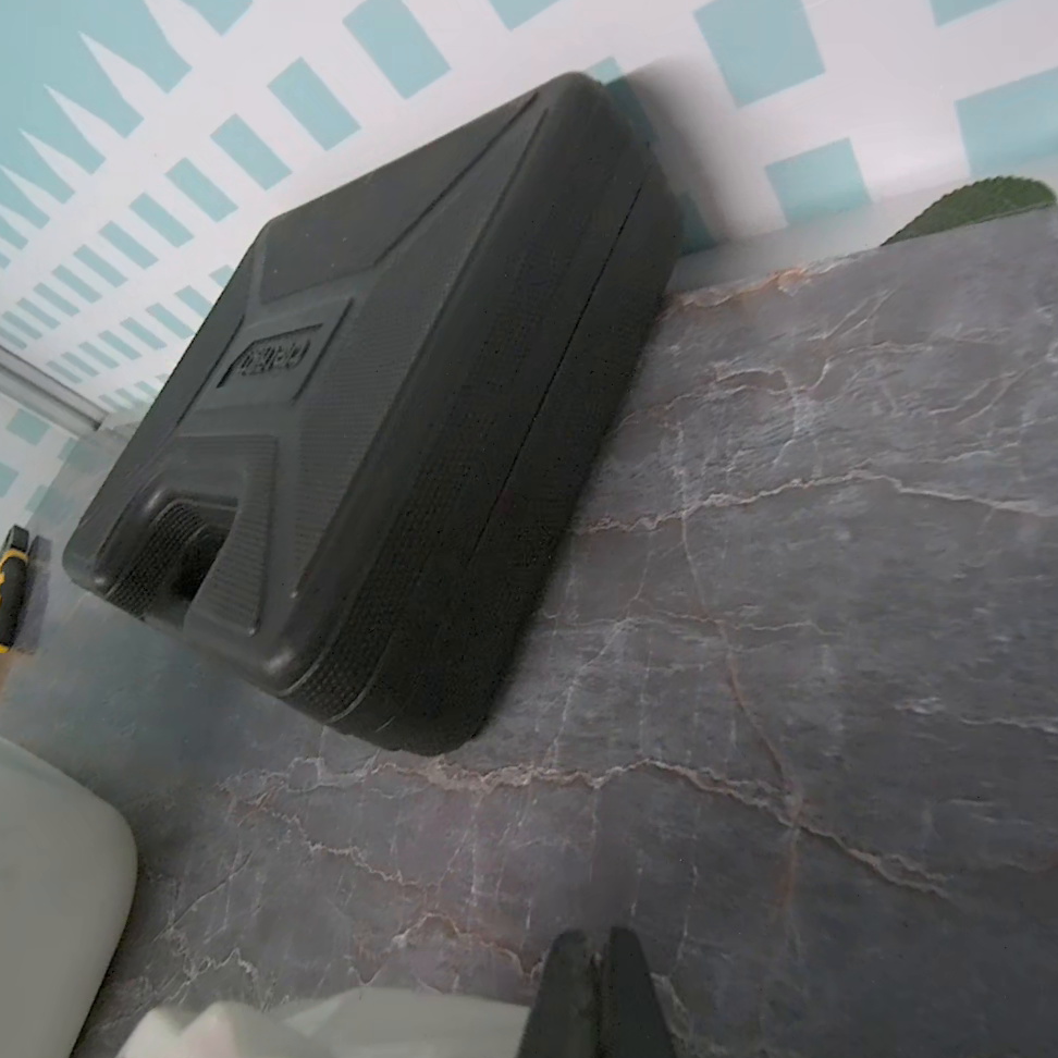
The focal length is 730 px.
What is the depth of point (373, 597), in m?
0.174
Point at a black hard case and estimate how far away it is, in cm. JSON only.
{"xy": [324, 519], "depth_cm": 17.8}
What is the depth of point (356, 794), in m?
0.230
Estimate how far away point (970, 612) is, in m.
0.141
